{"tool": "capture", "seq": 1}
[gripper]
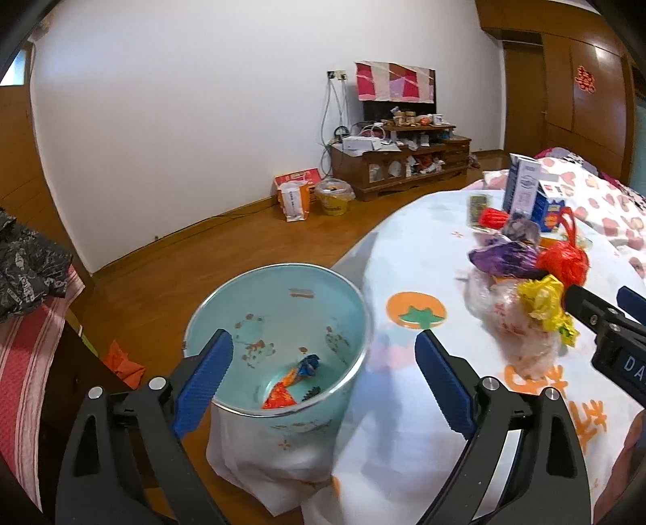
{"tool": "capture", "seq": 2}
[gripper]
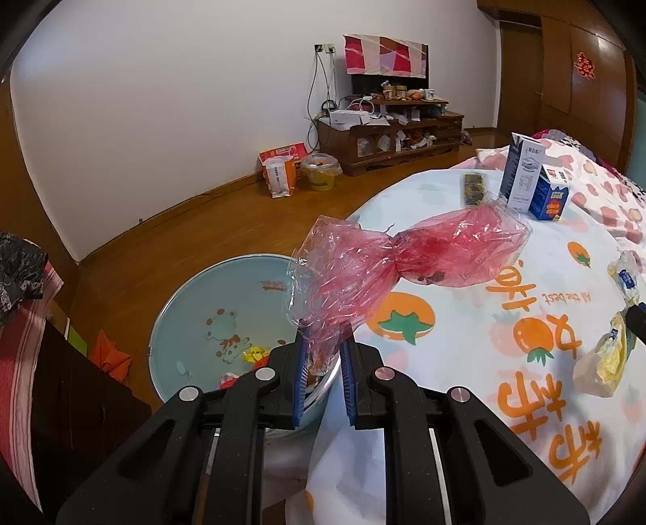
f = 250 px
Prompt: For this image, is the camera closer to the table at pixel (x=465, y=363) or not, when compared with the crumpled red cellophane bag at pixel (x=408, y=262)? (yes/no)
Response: no

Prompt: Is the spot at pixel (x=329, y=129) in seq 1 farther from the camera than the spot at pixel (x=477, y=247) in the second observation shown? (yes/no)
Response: yes

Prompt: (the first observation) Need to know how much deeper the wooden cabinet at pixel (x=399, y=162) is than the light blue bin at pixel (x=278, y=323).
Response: around 4.7 feet

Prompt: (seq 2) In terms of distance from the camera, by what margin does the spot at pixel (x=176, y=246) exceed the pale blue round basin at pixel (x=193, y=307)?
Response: around 3.7 feet

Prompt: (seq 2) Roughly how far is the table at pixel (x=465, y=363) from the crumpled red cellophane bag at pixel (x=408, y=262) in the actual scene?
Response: around 0.5 feet

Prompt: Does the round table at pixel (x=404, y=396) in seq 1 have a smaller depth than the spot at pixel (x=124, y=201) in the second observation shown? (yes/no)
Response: yes

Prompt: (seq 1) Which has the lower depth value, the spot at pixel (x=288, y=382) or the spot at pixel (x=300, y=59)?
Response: the spot at pixel (x=288, y=382)

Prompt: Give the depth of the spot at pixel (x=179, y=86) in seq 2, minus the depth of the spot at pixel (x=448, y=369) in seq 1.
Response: 3.6 feet

